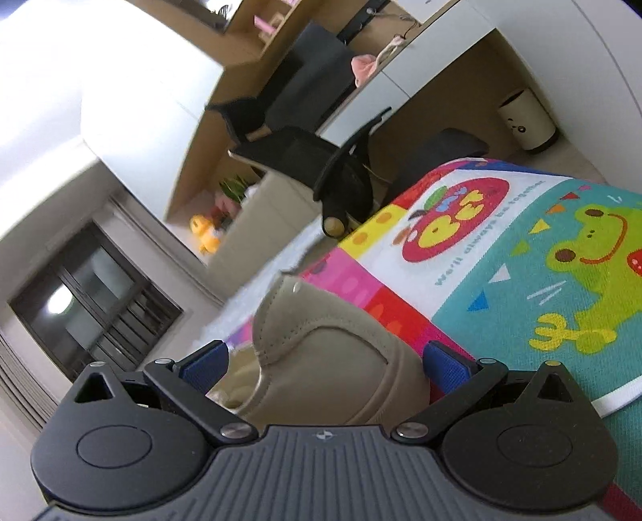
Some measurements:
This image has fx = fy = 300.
What's the depth of the surface at (550, 113) in this frame?
a: 0.9 metres
b: 1.9 metres
a: 0.9 metres
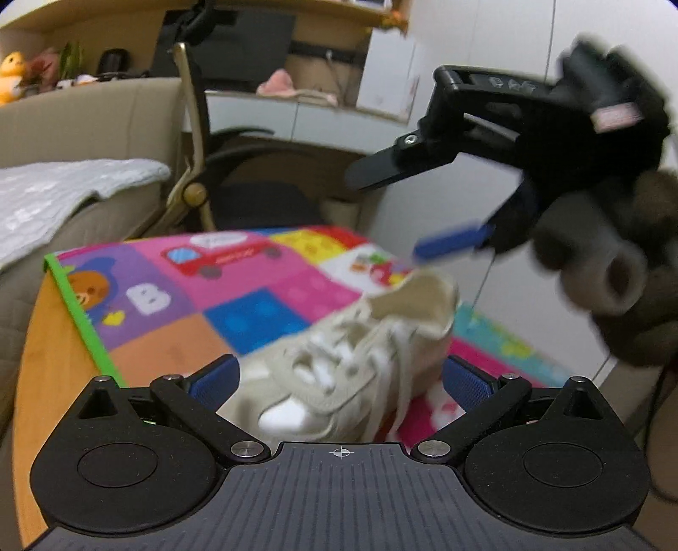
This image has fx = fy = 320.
What's the depth of the surface at (333, 161) in this frame?
a: 0.8 metres
b: 0.6 metres
c: 1.6 metres
d: 1.1 metres
c: 1.6 metres
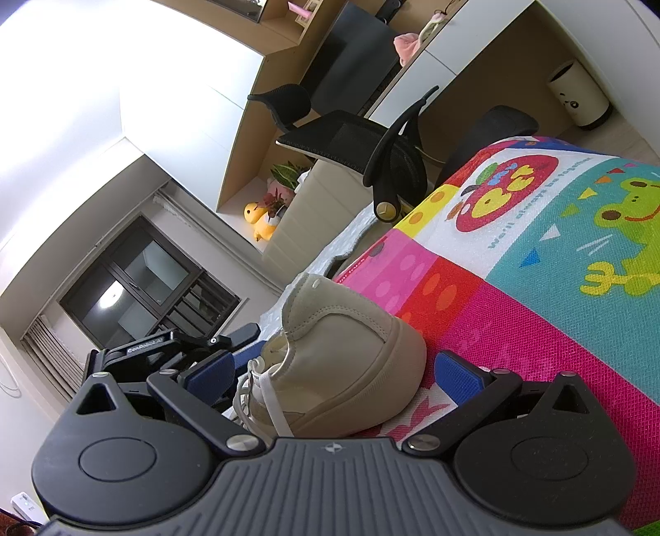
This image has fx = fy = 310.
What's the depth of the surface at (211, 231) in this frame?
a: 3.1 metres
b: 6.4 metres
a: 3.1 metres
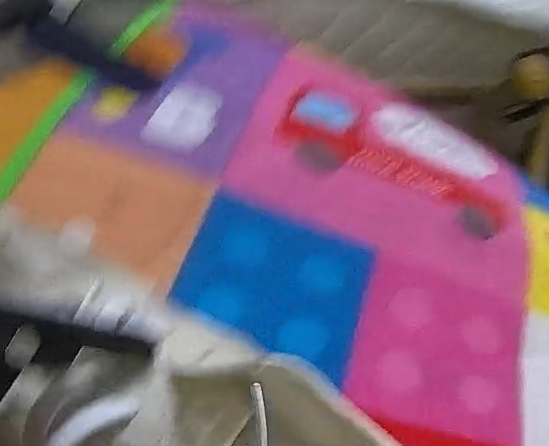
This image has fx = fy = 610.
What's the depth of the surface at (369, 170) in this frame?
a: 0.2 metres
b: 0.4 metres
b: 0.4 metres
